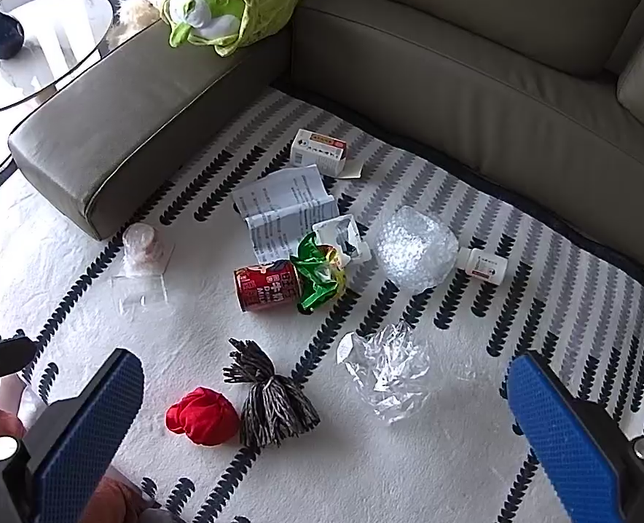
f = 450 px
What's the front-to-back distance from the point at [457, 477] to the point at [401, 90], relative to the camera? around 22.4 cm
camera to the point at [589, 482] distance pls around 7.6 cm
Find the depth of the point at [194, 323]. around 66.4 cm
